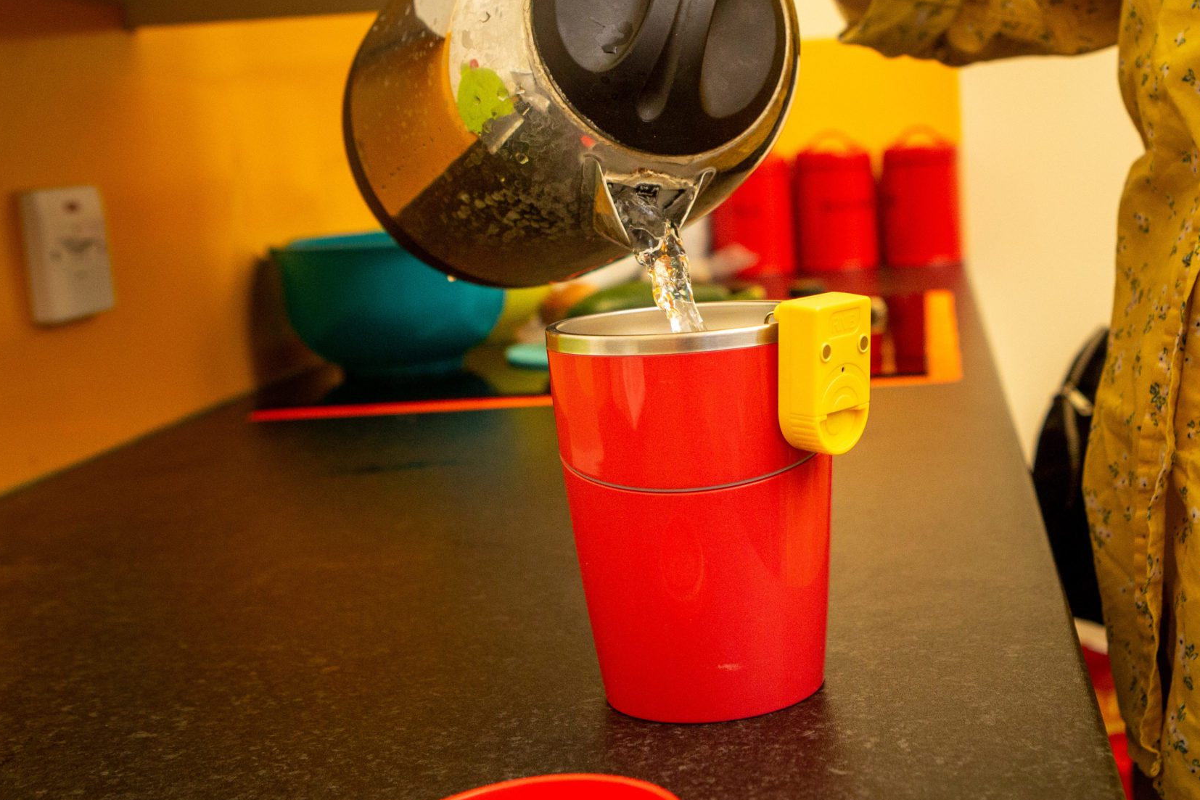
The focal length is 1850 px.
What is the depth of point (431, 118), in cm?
71.4
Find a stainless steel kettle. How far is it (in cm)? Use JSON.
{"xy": [574, 67], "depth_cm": 64.9}
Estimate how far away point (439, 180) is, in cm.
72.1
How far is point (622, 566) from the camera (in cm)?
64.5
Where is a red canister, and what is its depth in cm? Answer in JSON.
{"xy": [693, 513], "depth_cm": 63.2}
